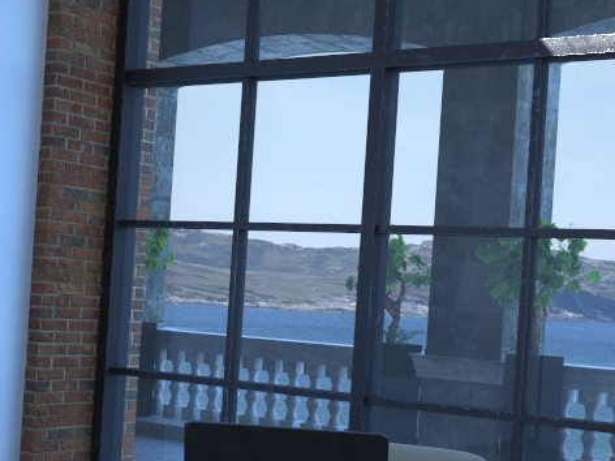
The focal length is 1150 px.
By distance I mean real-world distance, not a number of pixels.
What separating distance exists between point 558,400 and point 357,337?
1085 millimetres

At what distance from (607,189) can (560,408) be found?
0.98 metres

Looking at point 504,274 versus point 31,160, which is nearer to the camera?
point 504,274

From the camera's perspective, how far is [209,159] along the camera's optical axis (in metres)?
6.39

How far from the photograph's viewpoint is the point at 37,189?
6.48 metres

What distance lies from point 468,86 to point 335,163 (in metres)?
0.83

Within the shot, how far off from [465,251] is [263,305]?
1.24 m

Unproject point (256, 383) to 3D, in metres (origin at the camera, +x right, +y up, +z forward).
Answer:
(-0.26, -0.79, 6.00)

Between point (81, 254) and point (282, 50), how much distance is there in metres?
1.61

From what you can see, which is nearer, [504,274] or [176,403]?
[504,274]

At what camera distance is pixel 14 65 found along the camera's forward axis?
20.9ft

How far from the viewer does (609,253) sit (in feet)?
16.0

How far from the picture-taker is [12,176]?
6365 millimetres

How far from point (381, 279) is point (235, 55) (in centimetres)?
155

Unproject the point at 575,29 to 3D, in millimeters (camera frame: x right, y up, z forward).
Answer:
(1189, 896, 5092)

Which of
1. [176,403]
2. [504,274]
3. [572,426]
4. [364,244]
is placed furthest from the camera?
[176,403]

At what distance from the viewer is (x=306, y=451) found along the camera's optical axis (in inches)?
85.0

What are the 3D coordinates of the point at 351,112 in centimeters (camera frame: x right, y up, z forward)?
(22, 59, 583)

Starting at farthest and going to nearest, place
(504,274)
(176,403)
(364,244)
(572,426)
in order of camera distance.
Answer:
1. (176,403)
2. (364,244)
3. (504,274)
4. (572,426)

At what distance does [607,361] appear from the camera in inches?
191

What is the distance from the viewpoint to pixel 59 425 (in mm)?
6478

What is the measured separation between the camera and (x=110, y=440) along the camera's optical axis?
6655 millimetres
